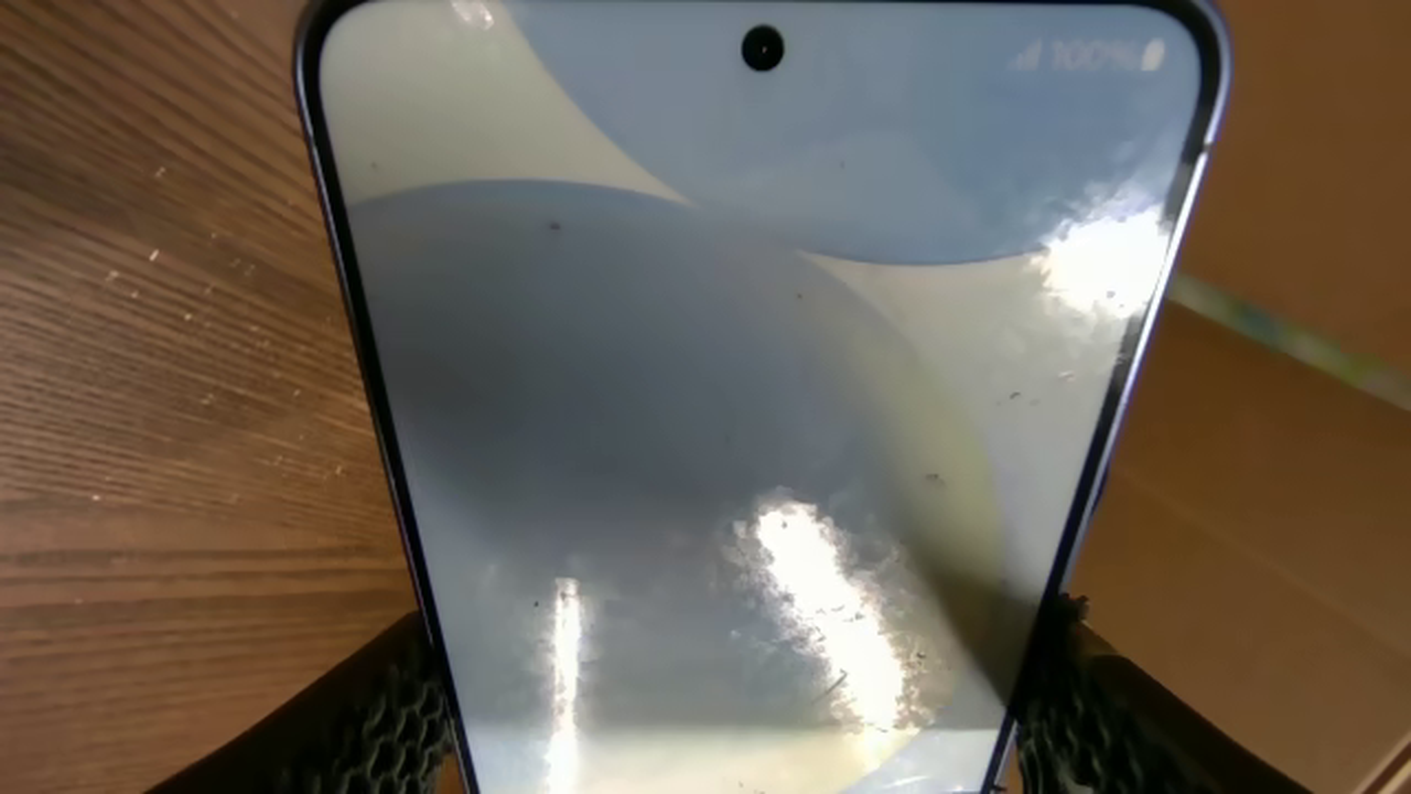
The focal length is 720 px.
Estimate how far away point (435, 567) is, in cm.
8.0
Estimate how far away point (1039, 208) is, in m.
0.062
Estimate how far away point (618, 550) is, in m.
0.079
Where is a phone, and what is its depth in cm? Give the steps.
Location: (770, 442)
Endpoints: (369, 397), (1127, 397)
Size in pixels = 1127 - 369 = 758 px
Real size ~ 7.5 cm
Distance = focal length * real size / size in pixels = 720 * 7.5 / 758 = 7.1 cm
